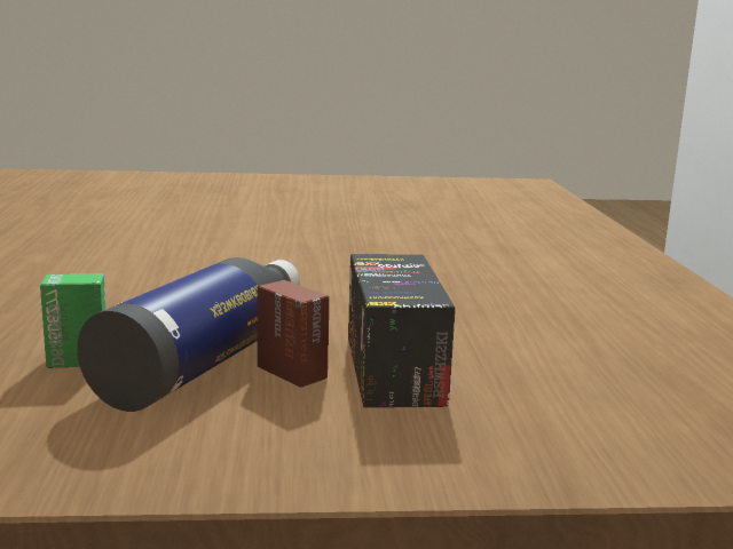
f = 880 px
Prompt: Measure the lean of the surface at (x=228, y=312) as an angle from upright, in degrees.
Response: 25 deg

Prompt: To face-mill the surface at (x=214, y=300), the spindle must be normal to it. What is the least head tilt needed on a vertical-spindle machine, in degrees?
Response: 44 deg

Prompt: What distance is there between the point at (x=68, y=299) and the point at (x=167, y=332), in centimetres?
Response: 10 cm

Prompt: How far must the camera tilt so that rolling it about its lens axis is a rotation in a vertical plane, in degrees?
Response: 17 deg

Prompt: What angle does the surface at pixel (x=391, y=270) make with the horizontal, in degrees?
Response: 0 deg

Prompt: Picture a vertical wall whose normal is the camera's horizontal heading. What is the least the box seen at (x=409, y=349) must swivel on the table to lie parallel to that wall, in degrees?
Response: 84 deg

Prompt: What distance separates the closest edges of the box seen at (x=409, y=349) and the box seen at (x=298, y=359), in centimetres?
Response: 2 cm

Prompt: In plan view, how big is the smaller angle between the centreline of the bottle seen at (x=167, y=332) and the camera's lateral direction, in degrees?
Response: 66 deg

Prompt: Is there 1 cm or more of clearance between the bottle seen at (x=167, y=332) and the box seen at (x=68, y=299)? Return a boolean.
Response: true

